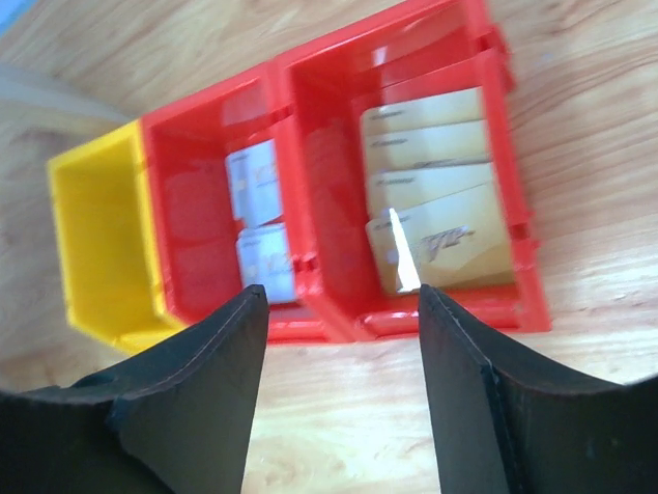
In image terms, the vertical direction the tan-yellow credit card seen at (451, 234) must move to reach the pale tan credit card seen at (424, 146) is up.
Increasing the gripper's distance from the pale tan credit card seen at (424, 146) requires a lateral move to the left.
